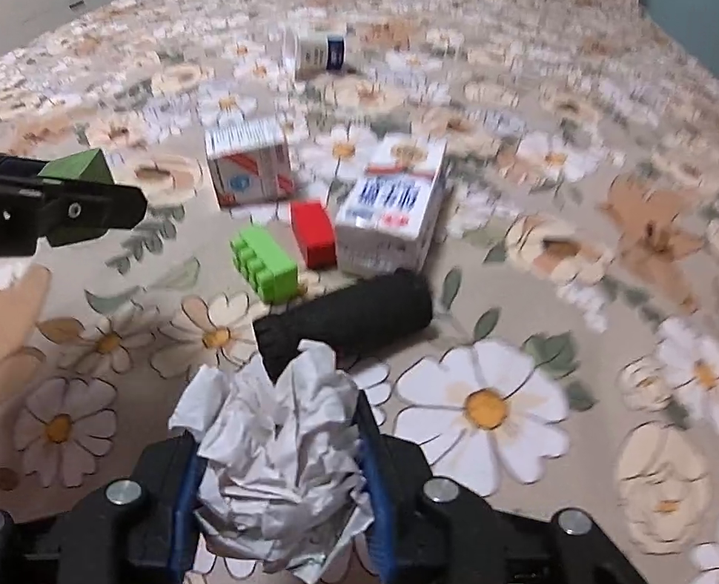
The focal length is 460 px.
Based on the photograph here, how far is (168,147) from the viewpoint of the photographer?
367mm

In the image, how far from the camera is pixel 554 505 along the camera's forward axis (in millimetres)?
163

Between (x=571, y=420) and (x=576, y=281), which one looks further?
(x=576, y=281)

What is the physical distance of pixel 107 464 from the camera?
16.9 centimetres

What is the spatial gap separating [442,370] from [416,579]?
153mm

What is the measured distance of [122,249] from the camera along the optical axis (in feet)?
0.887

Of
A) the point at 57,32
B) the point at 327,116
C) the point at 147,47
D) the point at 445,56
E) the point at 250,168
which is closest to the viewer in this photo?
the point at 250,168

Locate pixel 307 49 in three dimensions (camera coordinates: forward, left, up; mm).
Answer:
(455, 48, 271)

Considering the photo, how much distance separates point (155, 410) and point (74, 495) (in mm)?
58

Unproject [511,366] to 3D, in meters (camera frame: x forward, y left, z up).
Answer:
(0.213, -0.075, -0.036)

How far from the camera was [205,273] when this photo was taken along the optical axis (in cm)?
25.8

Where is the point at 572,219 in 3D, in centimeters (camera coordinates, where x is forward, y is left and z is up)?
(31.0, -16.0, 5.3)

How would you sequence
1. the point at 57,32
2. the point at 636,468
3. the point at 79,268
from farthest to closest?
the point at 57,32
the point at 79,268
the point at 636,468

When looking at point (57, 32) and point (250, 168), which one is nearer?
point (250, 168)

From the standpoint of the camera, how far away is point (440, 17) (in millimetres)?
768

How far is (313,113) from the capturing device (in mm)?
408

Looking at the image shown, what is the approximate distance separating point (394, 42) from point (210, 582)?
0.676 metres

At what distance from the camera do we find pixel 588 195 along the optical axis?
1.113ft

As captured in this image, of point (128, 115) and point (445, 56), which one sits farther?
point (445, 56)

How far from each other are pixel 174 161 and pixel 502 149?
28.7 cm

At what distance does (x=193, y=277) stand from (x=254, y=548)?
20.4 cm

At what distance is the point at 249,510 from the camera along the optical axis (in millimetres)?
74
